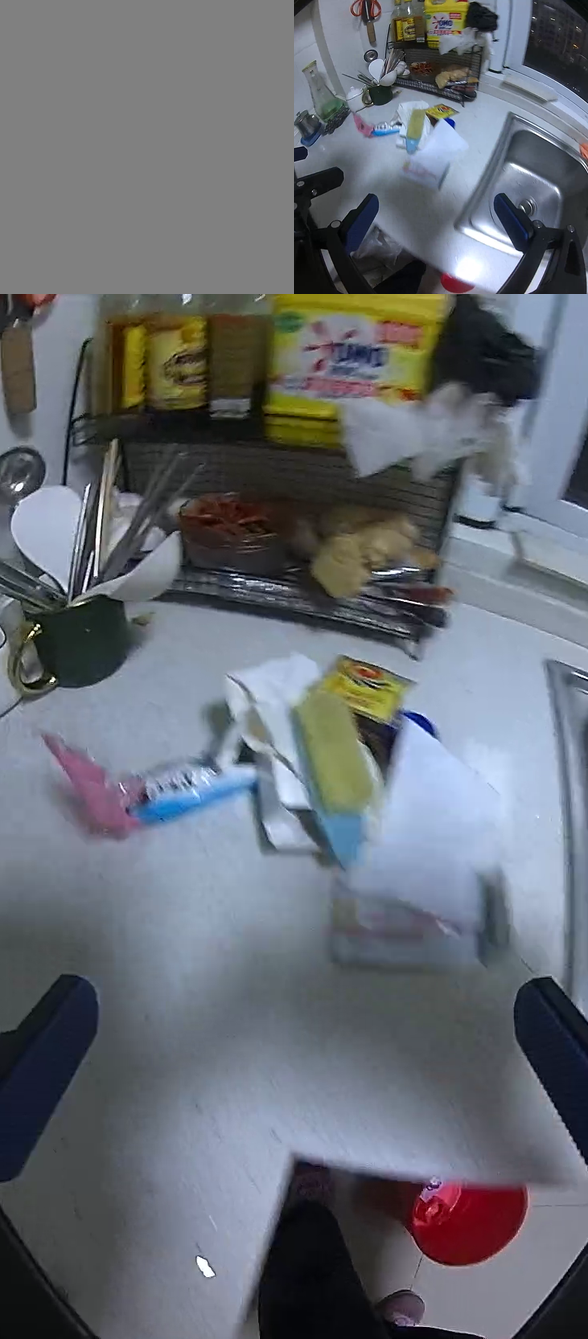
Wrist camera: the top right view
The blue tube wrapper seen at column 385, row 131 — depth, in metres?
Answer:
0.345 metres
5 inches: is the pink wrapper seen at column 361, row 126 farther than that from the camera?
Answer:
yes
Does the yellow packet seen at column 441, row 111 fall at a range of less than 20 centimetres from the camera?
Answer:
no
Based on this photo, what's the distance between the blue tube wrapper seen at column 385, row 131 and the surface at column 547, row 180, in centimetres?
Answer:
62.6 centimetres
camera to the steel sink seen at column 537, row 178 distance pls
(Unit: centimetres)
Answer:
45.8 centimetres
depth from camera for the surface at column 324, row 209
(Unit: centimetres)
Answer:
21.8 centimetres
